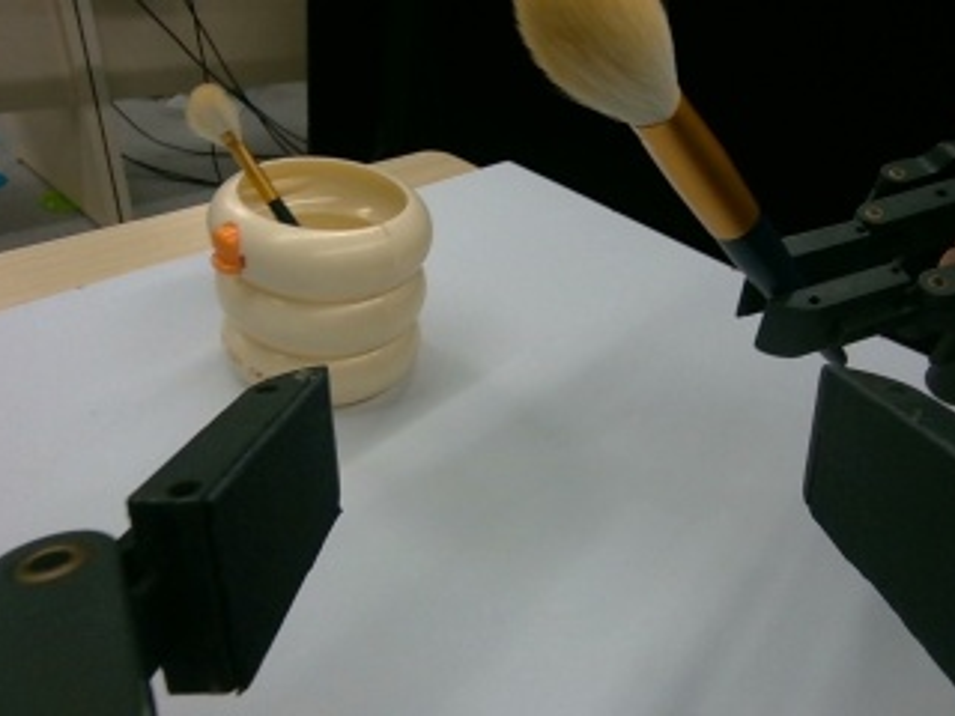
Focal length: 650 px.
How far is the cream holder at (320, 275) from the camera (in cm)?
29.5
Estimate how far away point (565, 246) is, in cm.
51.7
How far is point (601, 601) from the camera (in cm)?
27.0
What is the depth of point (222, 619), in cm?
6.8
